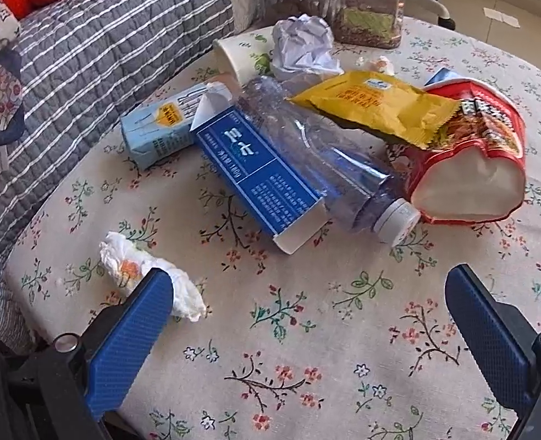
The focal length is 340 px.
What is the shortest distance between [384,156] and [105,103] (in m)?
0.284

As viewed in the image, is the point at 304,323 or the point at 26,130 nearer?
the point at 304,323

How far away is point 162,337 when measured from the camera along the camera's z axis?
0.215 m

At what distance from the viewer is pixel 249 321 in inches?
8.60

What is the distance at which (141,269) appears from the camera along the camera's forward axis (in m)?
0.214

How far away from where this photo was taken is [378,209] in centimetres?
21.1

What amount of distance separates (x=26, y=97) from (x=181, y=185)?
17.6cm

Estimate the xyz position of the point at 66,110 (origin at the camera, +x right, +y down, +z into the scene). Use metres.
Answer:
(-0.204, -0.098, 0.277)

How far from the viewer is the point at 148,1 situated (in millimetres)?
294

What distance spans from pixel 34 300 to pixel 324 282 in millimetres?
236

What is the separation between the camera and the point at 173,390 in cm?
19.5

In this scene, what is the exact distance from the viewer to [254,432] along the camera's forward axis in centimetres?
17.9

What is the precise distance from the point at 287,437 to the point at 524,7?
1.872 metres

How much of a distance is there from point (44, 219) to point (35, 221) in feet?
0.041

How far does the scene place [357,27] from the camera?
37.3 cm

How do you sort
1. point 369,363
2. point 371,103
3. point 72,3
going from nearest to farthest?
1. point 369,363
2. point 371,103
3. point 72,3

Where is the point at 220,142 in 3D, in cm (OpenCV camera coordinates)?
(-3.6, -5.3, 23.0)

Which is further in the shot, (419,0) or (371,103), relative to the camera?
(419,0)

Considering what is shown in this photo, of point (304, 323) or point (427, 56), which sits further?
point (427, 56)

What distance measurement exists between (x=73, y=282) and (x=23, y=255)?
7.1 cm

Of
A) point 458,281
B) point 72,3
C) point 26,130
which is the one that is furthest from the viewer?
point 72,3

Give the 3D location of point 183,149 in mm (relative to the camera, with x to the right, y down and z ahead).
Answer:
(-82, -63, 304)

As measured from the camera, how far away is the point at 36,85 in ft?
0.791
